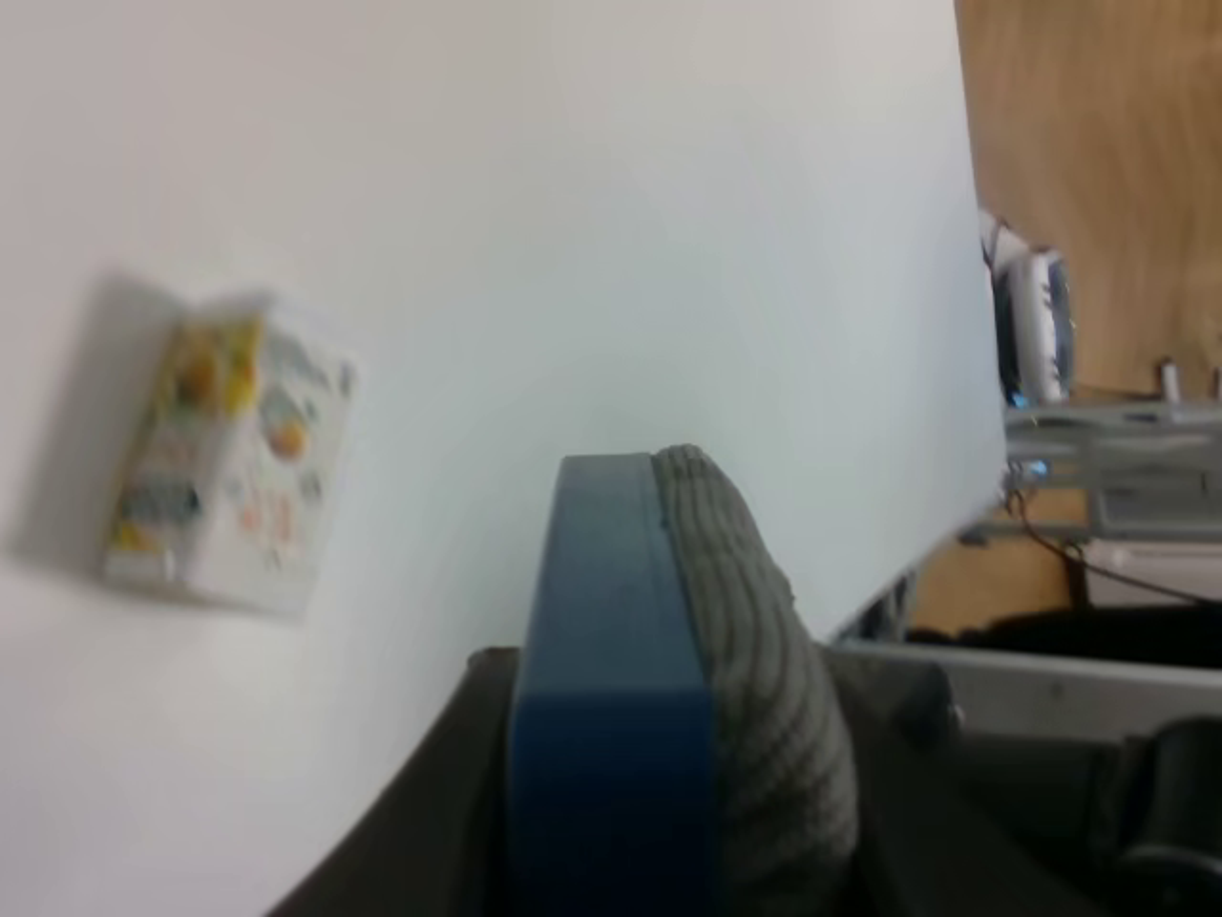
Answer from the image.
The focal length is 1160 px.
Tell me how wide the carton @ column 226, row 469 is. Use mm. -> Somewhere near 53 millimetres.
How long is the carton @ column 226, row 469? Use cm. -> That's around 8.2 centimetres.
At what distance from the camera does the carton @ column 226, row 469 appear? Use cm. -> Somewhere near 29.6 centimetres.
